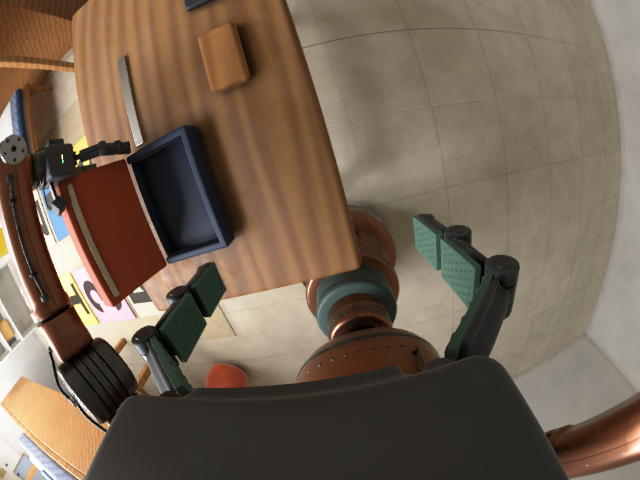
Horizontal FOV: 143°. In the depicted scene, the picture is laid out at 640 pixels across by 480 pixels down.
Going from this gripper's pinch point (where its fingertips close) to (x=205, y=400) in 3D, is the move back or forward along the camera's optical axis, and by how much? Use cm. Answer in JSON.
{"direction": "back", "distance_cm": 12.4}

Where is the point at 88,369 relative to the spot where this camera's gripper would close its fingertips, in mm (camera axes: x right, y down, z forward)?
(-294, 156, 33)

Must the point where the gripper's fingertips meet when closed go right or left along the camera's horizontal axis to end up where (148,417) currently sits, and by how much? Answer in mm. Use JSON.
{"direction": "left", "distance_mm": 34}

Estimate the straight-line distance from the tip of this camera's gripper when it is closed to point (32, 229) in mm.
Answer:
372

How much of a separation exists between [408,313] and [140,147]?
1670mm

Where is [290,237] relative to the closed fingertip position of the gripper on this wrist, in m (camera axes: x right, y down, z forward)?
(-0.058, -0.016, 0.369)

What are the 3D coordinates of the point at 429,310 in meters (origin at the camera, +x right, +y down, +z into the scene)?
(0.745, 0.479, 1.593)

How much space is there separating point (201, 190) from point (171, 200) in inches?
4.03

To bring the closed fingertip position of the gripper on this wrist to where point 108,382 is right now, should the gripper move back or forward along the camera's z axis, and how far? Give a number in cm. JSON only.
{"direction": "forward", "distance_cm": 4.6}

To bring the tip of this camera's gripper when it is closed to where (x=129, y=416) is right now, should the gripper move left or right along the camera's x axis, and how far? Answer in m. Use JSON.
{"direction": "left", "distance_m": 0.041}

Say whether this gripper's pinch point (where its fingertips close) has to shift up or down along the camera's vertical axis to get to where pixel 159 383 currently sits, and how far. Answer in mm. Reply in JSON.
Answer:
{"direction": "down", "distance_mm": 47}

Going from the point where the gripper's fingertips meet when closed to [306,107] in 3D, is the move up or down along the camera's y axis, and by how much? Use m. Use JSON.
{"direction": "up", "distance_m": 0.261}

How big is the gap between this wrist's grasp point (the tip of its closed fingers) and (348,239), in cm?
37.6

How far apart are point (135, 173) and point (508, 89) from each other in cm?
179.6

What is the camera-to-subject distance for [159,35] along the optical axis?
0.360 meters

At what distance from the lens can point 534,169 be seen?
1218mm

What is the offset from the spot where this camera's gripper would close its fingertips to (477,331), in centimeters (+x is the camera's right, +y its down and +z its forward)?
(5.3, 1.8, -10.4)

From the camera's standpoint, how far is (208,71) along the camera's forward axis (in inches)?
15.03

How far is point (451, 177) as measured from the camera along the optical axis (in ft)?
4.147

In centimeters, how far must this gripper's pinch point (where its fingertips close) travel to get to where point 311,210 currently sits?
35.4
